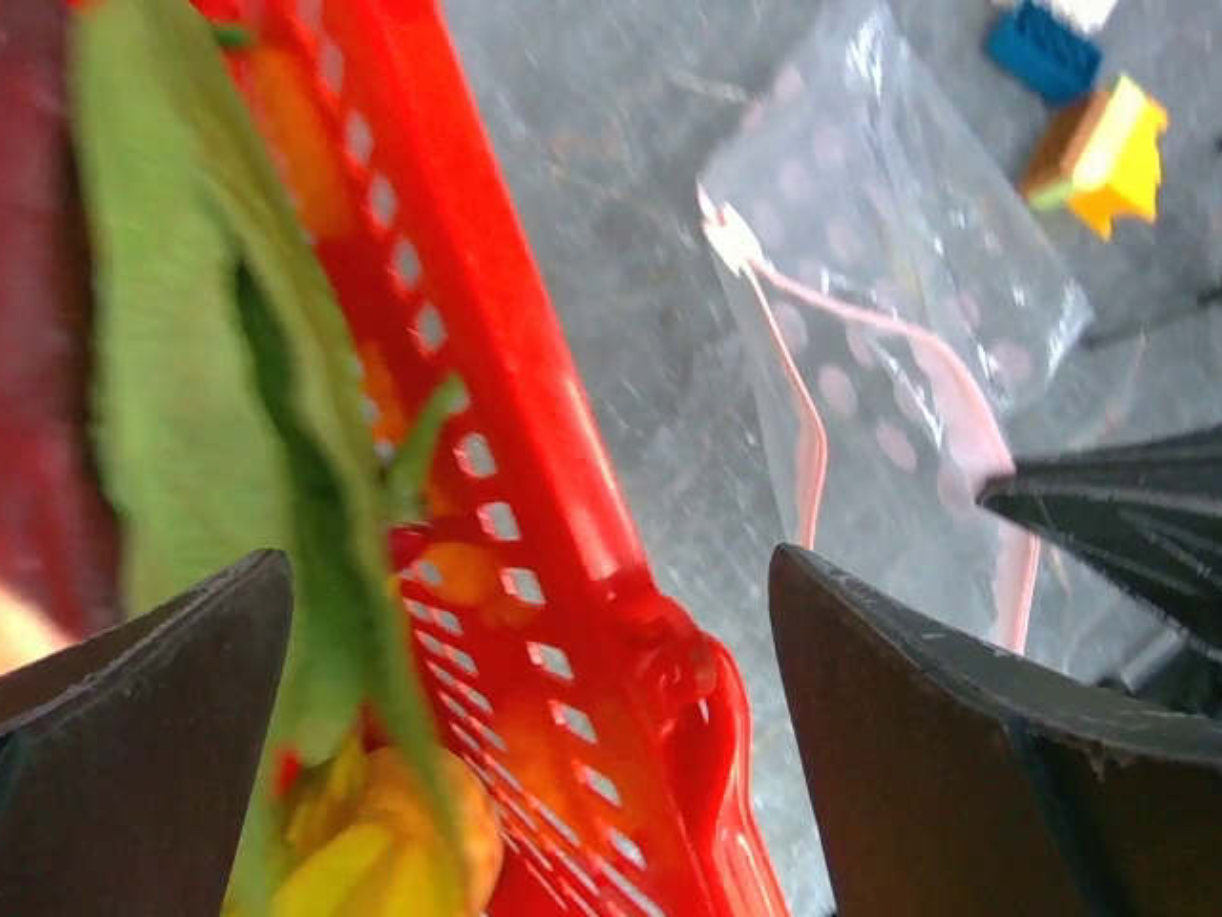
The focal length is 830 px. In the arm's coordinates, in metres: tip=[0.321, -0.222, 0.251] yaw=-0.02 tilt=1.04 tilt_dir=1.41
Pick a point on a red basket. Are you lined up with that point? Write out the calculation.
Red basket: at (589, 705)
Going straight down, the gripper lands at: (479, 568)
Error right in the picture ~ 0.020 m
Error up in the picture ~ -0.030 m
Picture right, in the arm's axes = (cos(yaw), sin(yaw)) = (cos(-0.02), sin(-0.02)) = (1.000, -0.020)
Picture up, in the arm's axes = (-sin(yaw), cos(yaw)) = (0.020, 1.000)
Move = error right * picture right + error up * picture up = 0.020 * (1.000, -0.020) + (-0.030) * (0.020, 1.000) = (0.019, -0.030) m
Goal = tip + move = (0.321, -0.222) + (0.019, -0.030) = (0.340, -0.252) m
Distance to move = sqrt(0.019**2 + (-0.030)**2) = 0.036 m
Lined up (within 0.02 m)? 0.036 >= 0.02, so no
